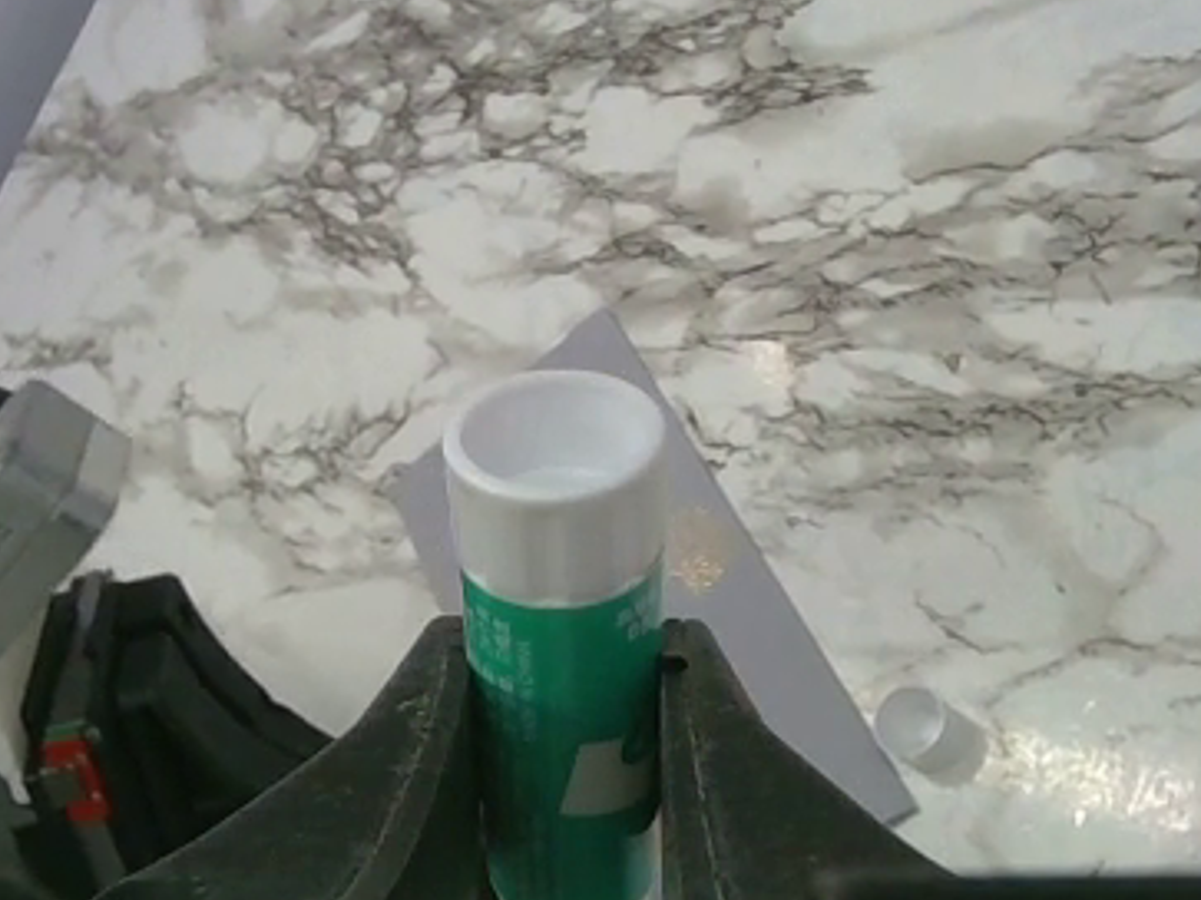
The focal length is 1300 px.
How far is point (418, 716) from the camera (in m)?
0.115
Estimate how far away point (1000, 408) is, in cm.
39.2
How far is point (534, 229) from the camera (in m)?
0.523
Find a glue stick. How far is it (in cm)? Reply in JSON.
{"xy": [560, 451], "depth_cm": 11.4}
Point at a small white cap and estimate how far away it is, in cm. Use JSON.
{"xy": [921, 726], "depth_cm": 36.1}
